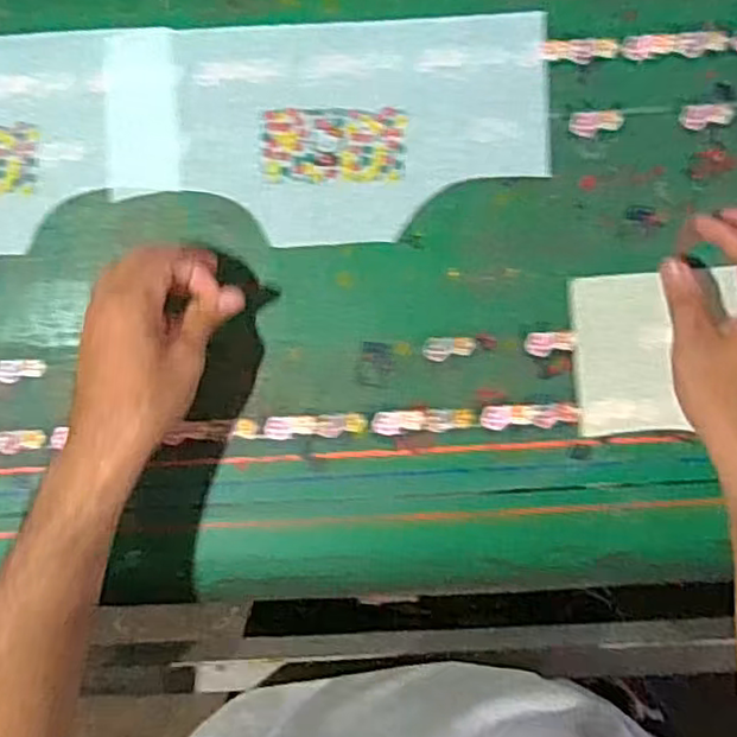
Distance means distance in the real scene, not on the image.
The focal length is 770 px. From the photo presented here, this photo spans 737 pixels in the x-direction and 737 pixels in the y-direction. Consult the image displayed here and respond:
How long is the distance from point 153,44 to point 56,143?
0.099m

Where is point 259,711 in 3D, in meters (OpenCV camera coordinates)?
(-0.066, 0.208, 0.471)

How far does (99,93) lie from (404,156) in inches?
8.70

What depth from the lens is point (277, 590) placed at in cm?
57.4

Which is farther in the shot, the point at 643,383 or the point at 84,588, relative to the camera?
the point at 643,383

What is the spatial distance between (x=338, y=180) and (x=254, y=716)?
0.353 metres

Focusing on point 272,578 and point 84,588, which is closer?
point 84,588

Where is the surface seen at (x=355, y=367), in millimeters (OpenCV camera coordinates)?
(-9, -1, 548)

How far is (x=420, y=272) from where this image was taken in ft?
1.788

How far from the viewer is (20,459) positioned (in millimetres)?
544

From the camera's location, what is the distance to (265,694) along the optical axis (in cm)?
49.3

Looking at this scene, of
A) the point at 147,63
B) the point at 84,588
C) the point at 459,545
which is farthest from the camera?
the point at 459,545

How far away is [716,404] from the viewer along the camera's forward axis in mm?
474

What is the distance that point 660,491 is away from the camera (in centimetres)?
54.8

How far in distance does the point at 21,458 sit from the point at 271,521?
0.603 feet

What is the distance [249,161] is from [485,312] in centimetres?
19.8

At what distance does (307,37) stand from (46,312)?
270 mm

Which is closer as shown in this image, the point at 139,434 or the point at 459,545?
the point at 139,434

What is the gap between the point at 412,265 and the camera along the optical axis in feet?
1.783

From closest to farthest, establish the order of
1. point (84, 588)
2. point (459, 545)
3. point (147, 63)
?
1. point (84, 588)
2. point (147, 63)
3. point (459, 545)

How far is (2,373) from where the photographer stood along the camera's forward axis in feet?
1.779

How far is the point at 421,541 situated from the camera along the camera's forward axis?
0.583 m

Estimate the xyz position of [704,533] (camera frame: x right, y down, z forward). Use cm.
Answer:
(23.2, 11.4, 54.7)
